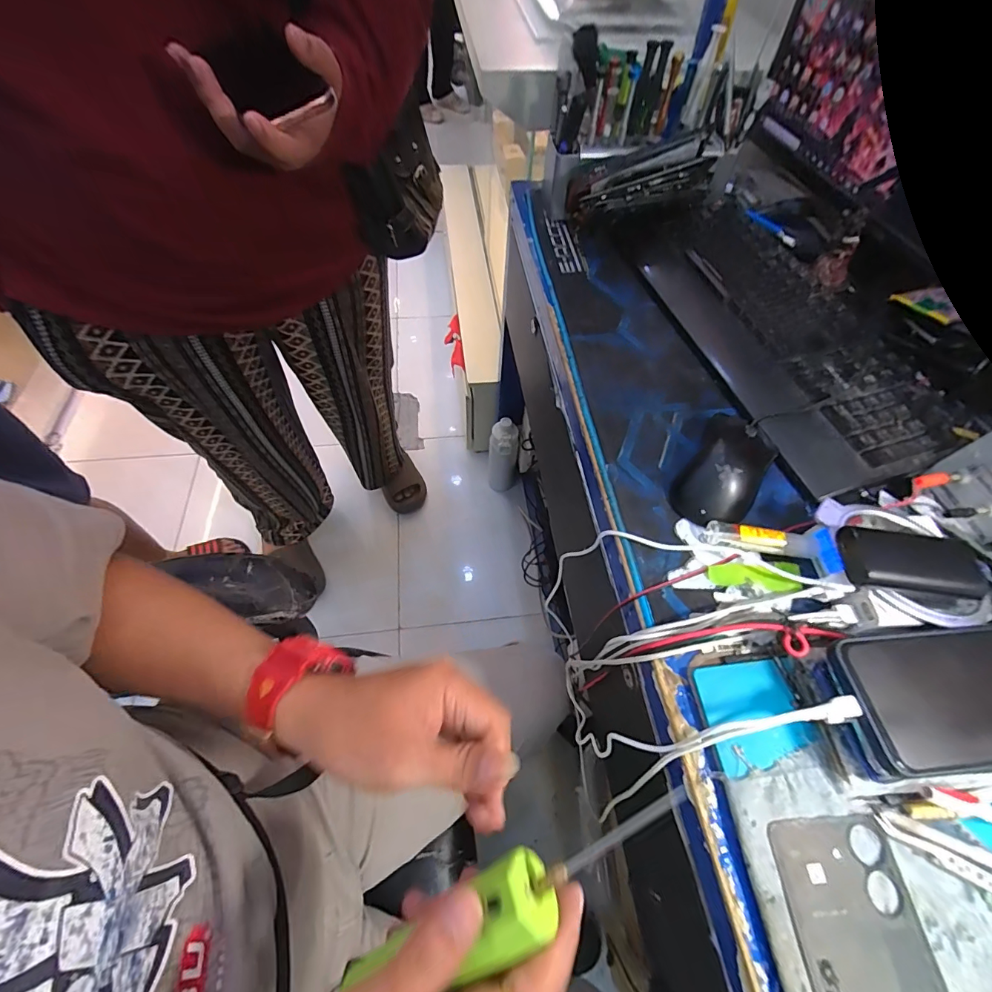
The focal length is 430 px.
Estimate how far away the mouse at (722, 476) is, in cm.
39.5
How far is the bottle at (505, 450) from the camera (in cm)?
120.8
